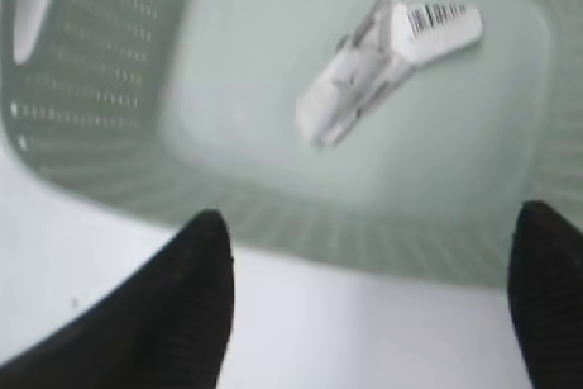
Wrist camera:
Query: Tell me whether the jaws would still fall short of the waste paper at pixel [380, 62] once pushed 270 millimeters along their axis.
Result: No
